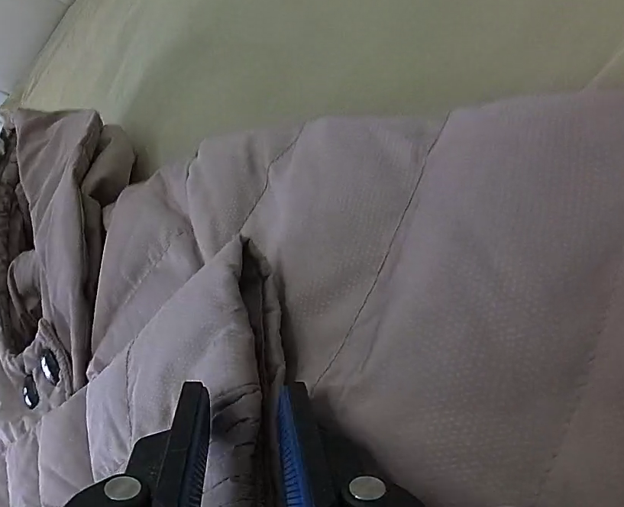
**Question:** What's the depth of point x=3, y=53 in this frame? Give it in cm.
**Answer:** 122 cm.

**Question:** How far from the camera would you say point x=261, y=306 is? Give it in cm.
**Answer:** 14 cm.

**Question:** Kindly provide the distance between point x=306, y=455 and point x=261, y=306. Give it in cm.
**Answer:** 6 cm.

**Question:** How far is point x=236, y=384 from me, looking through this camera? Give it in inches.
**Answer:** 5 in.

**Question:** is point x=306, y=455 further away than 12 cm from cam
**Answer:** No.

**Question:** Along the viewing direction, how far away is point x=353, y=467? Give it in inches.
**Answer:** 3 in.

